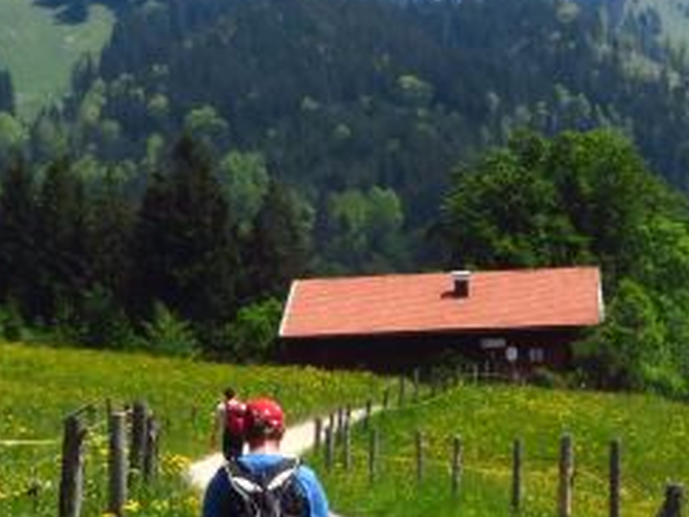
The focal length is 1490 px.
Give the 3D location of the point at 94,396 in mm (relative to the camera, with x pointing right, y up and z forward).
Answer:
(-8131, -4658, 51403)

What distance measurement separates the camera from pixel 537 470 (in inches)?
1699

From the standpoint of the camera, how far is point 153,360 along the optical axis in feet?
224

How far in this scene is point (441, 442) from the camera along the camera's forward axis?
157 ft

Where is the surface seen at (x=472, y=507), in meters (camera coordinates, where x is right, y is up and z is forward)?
(2.32, -4.53, 26.96)

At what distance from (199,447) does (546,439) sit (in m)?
15.0

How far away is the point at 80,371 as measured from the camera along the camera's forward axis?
59421 millimetres

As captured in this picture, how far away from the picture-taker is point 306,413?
57.6 metres

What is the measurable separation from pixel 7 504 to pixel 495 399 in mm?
44964

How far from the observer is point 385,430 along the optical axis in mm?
50393

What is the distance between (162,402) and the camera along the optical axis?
51230 millimetres

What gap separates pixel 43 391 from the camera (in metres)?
51.1

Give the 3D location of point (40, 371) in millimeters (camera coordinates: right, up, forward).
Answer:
(-11137, -4311, 58340)

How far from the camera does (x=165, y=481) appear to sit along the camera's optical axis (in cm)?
2469
